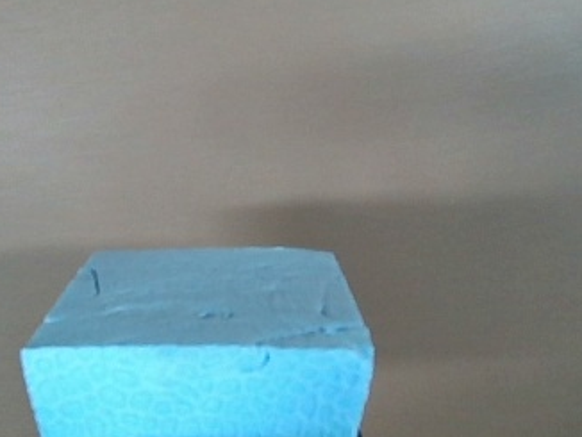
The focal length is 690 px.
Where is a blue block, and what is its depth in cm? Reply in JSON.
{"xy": [199, 380], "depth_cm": 11.6}
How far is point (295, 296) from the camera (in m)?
0.133
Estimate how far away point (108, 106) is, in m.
0.246
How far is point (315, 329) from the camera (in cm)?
12.2
